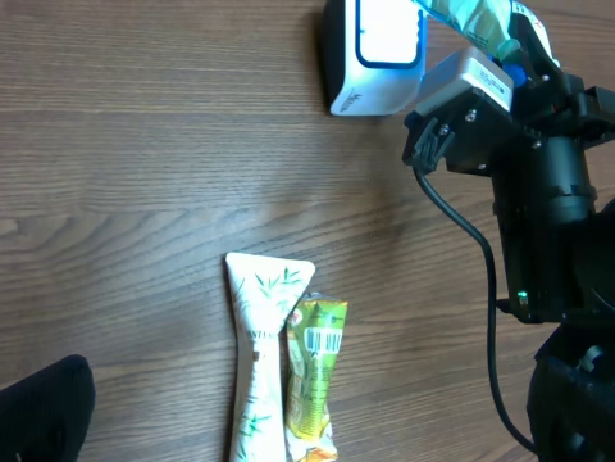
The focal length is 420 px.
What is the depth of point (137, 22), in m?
0.374
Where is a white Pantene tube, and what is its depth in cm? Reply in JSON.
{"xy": [269, 280], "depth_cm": 35.6}
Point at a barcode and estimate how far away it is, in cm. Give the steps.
Location: (323, 339)
Edge pixels: (305, 340), (340, 340)
Size in the image = 340 − 305 = 35 px
Actual size ≈ 2.8 cm
Depth = focal length × actual size ÷ size in the image = 420 × 2.8 ÷ 35 = 33.6 cm
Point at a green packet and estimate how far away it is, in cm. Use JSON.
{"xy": [318, 315], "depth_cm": 33.4}
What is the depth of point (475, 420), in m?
0.453
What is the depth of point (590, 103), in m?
0.236
